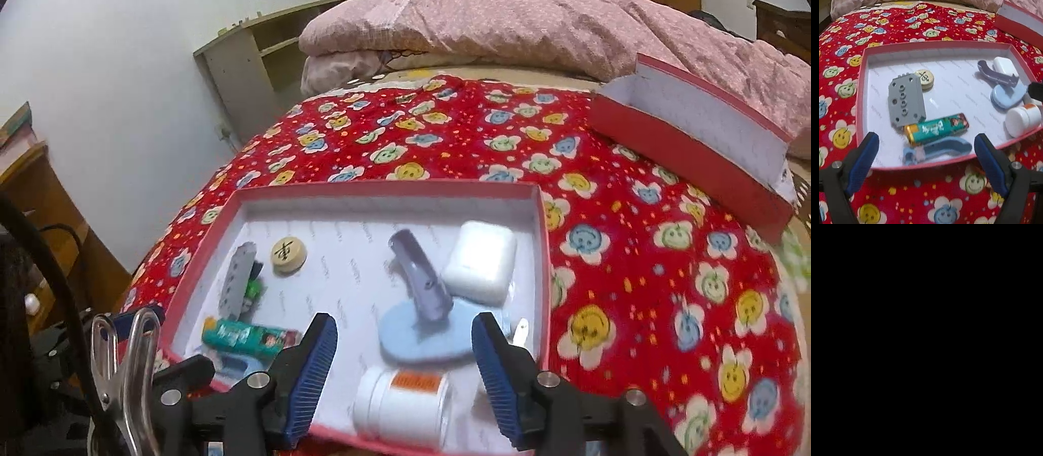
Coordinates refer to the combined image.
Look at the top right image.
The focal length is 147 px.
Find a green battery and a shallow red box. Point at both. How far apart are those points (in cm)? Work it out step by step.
Green battery: pixel (938, 127), depth ≈ 15.9 cm
Shallow red box: pixel (861, 85), depth ≈ 17.6 cm
Gap in the image plane ≈ 10.8 cm
Depth gap = 17.6 - 15.9 = 1.7 cm
Total distance = sqrt(gap in the image plane^2 + depth gap^2) = sqrt(10.8^2 + 1.7^2) = 10.9 cm
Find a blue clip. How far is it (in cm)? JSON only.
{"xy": [937, 150], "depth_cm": 15.8}
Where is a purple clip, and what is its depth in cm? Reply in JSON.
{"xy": [998, 75], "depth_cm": 21.9}
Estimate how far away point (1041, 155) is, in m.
0.165
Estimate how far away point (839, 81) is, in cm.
20.5
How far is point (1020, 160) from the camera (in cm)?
16.3
